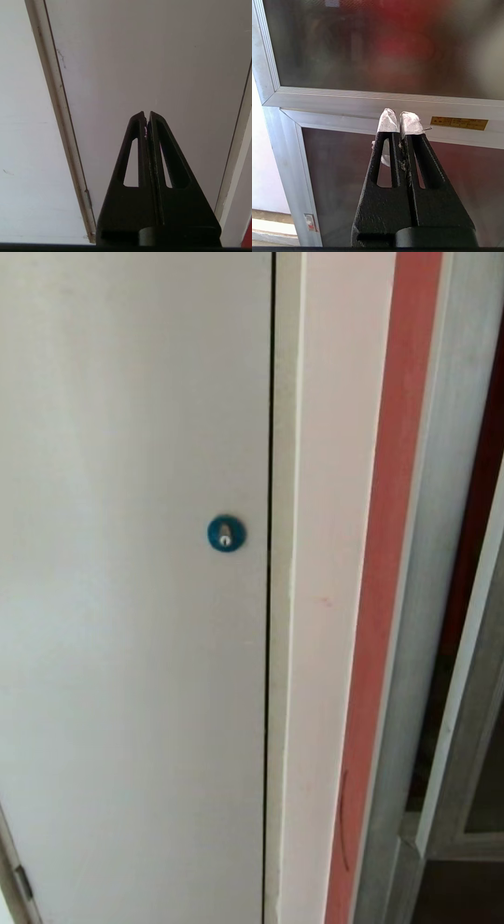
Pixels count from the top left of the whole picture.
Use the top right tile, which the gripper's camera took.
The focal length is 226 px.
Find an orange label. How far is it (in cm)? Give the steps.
Location: (458, 123)
Edge pixels: (430, 121), (486, 125)
Size in the image = √((486 − 430)² + (125 − 121)²) = 56 px
Physical size ≈ 8.9 cm
Distance from the camera = focal length × physical size / size in the image = 226 × 8.9 / 56 = 35.9 cm
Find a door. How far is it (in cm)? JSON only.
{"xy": [382, 45], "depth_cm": 32.4}
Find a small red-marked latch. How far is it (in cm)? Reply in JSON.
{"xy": [309, 222], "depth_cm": 60.4}
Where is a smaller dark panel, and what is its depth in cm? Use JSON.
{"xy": [487, 182], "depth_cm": 44.6}
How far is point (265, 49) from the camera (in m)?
0.334
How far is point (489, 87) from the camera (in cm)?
34.2
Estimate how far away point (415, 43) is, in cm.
31.8
